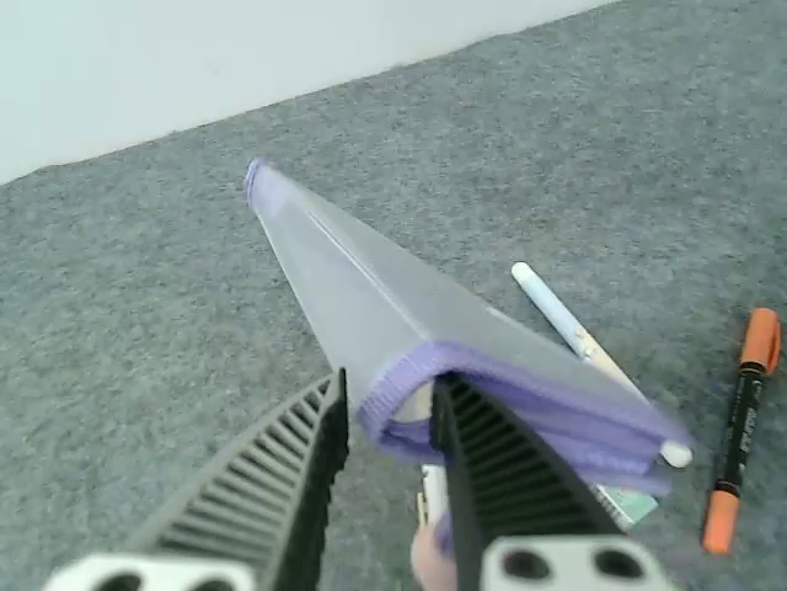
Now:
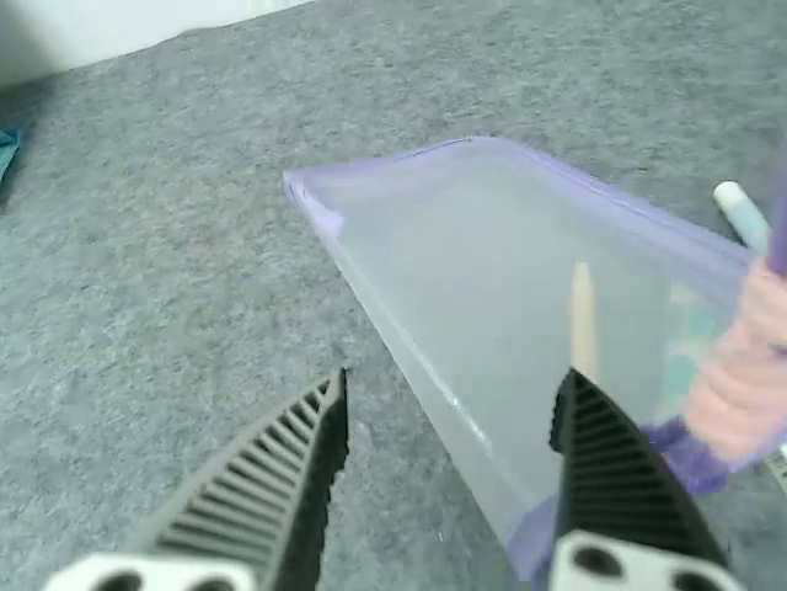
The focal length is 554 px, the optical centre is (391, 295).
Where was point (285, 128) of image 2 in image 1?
[147, 250]
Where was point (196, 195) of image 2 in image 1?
[58, 322]
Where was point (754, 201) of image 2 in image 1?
[540, 276]
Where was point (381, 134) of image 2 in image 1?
[238, 248]
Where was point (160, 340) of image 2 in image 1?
[29, 468]
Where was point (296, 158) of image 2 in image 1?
[159, 276]
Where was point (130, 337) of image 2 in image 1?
out of view
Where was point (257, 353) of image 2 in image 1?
[132, 466]
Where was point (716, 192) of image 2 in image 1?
[513, 270]
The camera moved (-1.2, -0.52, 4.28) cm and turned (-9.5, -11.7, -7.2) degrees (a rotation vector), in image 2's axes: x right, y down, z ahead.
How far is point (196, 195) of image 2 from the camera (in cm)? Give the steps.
In image 1: (58, 322)
Lens distortion: small
With the camera's turn undone = (58, 322) rotated by (9.5, 11.7, 7.2) degrees = (199, 200)
Shift in y = 200 - 195 = 5 px, too small to triangulate
Depth by eye ~ 34.0 cm
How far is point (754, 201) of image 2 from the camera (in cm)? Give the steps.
In image 1: (540, 276)
Lens distortion: small
With the camera's turn undone = (540, 276) rotated by (9.5, 11.7, 7.2) degrees = (682, 206)
Shift in x = 682 - 754 = -72 px
Pixels from centre = 682 - 391 = 291 px
Depth = (focal length * move right - pixels from centre * move ahead) / shift = (554 * (-1.2) - 291 * 4.28) / (-72) = (-664.8 - 1245.48) / (-72) = -1910.28 / (-72) = 26.5 cm
